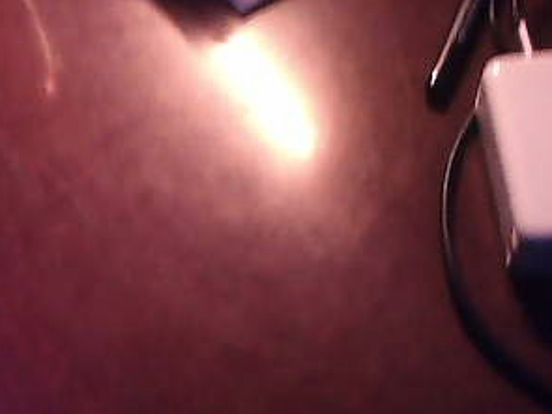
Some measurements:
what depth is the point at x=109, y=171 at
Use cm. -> 34.1cm
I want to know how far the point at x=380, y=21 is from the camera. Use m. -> 0.375m
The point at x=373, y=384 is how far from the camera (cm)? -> 28.8cm
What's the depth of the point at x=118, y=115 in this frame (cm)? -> 35.6cm
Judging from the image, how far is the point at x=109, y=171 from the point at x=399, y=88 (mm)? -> 124mm
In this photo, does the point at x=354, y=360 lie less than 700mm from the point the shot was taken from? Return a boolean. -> True
